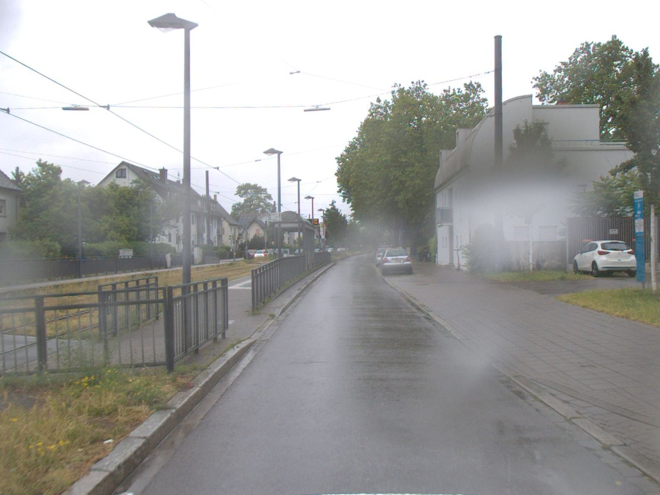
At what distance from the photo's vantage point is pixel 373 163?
59.5 metres

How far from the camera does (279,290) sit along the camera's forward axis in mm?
20708

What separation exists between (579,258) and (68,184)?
46776mm

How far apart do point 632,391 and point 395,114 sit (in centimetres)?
5426

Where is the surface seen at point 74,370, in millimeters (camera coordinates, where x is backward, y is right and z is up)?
(-7420, -2731, -1255)

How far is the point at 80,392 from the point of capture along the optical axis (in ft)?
22.2

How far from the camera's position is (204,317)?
9724mm

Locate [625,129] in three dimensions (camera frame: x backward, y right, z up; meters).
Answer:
(-16.87, 7.47, 2.86)

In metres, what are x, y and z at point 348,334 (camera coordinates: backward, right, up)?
(-12.08, 0.32, -1.48)

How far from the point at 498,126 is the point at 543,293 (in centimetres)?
1498

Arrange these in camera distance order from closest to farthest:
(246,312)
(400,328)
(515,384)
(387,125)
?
1. (515,384)
2. (400,328)
3. (246,312)
4. (387,125)

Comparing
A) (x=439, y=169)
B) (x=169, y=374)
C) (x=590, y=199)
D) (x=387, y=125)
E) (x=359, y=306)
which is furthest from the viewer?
(x=387, y=125)

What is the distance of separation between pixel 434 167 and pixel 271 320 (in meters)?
44.6

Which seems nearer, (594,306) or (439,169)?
(594,306)

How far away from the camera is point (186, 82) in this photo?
9788mm

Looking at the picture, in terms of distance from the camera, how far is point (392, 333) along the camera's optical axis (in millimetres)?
12425

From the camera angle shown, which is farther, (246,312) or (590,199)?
(590,199)

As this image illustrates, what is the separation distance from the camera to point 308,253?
120 ft

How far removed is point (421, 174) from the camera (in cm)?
5700

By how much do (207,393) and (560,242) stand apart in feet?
96.3

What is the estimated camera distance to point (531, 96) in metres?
37.4

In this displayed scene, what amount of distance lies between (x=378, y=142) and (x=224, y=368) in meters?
53.0
